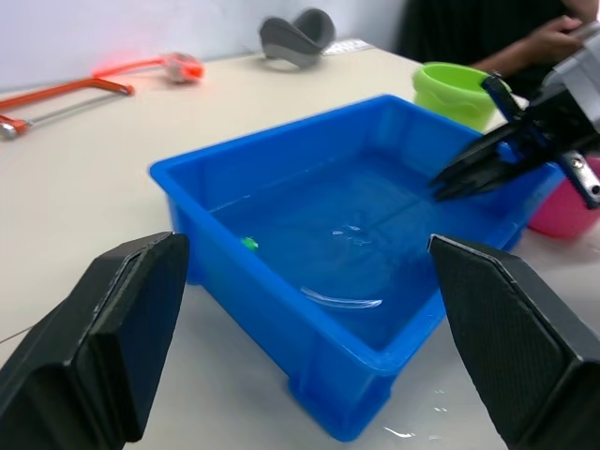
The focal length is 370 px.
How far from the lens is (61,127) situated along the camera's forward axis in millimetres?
400

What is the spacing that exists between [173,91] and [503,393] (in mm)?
540

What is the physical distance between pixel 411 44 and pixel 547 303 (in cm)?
107.7

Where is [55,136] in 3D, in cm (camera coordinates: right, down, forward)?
(-25.8, -9.3, 38.5)

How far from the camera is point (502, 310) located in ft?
0.22

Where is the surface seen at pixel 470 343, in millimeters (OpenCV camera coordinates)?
(37, 26, 79)

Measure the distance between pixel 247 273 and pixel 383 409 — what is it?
0.11 m

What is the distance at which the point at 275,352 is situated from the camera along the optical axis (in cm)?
20.8

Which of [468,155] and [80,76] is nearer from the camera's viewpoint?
[468,155]

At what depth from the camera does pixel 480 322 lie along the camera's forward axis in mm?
75

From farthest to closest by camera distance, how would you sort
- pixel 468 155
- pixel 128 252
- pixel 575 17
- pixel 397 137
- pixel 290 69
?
pixel 575 17, pixel 290 69, pixel 397 137, pixel 468 155, pixel 128 252

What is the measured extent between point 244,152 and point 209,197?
1.69 inches

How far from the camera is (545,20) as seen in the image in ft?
2.85

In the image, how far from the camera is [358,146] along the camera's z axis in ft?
1.27

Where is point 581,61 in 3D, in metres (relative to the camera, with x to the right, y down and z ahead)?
(0.161, -0.093, 0.207)

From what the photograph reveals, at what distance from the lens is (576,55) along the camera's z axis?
21.3cm

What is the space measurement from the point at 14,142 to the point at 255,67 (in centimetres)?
38.5

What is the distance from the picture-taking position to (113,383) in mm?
61

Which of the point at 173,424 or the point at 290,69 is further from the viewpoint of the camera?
the point at 290,69

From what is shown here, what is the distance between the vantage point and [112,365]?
0.194ft

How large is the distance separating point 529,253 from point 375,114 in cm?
18.7

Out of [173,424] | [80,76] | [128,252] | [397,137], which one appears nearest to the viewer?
[128,252]

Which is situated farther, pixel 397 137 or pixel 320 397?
pixel 397 137
